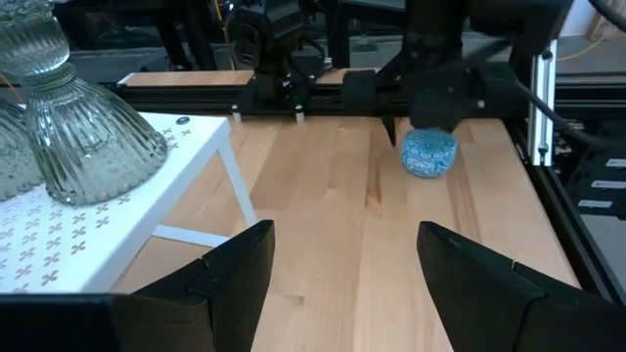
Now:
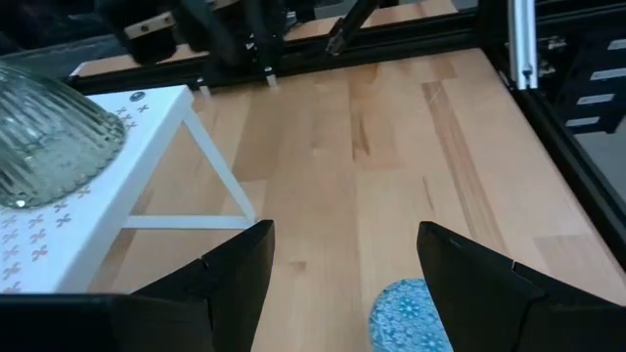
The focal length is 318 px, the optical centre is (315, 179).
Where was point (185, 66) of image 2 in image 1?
[222, 92]
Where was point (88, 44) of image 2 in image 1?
[135, 53]
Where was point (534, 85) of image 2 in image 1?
[548, 163]
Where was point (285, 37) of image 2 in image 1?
[318, 80]
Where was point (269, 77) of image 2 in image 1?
[298, 114]
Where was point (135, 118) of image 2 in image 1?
[178, 140]
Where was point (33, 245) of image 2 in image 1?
[74, 240]
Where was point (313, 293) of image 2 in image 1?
[306, 329]
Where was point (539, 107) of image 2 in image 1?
[550, 184]
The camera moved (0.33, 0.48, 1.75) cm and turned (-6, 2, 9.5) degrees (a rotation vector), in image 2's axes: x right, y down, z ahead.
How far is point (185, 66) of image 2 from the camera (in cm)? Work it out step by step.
In image 1: (222, 92)
Lens distortion: small
Corrected for the turn = (222, 92) rotated by (6, -2, -9.5) degrees = (190, 72)
Disparity in y = 72 - 66 = 6 px, too small to triangulate
Estimated depth ≈ 53.1 cm
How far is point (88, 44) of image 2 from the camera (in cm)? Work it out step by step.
In image 1: (135, 53)
Lens distortion: small
Corrected for the turn = (135, 53) rotated by (6, -2, -9.5) degrees = (89, 45)
Disparity in x = 89 - 88 = 1 px, too small to triangulate
Estimated depth ≈ 293.9 cm
